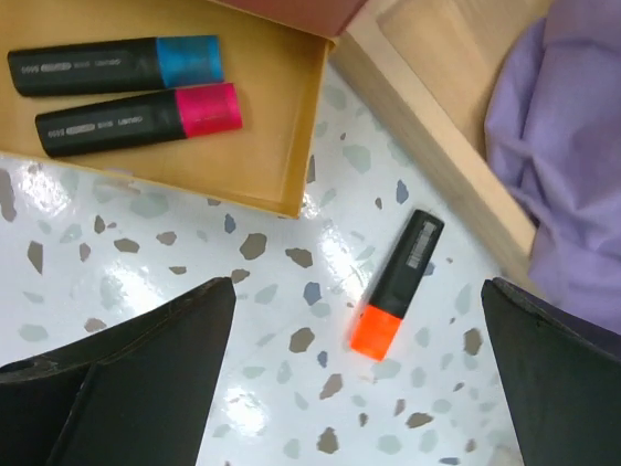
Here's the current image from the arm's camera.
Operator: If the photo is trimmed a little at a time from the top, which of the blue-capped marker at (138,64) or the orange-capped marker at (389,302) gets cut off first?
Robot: The blue-capped marker
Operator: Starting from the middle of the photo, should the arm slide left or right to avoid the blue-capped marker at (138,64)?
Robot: Right
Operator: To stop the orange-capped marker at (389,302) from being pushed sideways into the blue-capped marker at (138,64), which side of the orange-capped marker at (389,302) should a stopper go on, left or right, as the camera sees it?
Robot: Left
